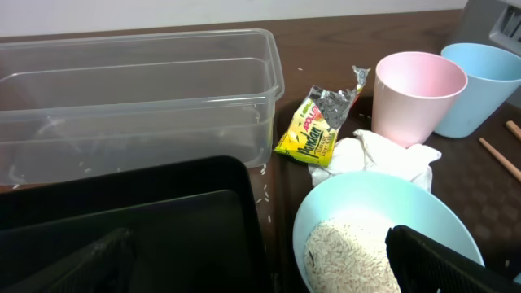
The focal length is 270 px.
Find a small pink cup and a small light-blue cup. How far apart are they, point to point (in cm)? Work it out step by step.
Small pink cup: at (420, 84), depth ≈ 27.8 cm
Small light-blue cup: at (491, 65), depth ≈ 28.1 cm
Offset in the image plane ≈ 8.1 cm
Depth offset = 28.1 - 27.8 = 0.3 cm
Distance = sqrt(offset in the image plane^2 + depth offset^2) = sqrt(8.1^2 + 0.3^2) = 8.1 cm
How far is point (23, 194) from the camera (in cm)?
21.8
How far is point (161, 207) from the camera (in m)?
0.25
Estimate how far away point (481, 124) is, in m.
0.32
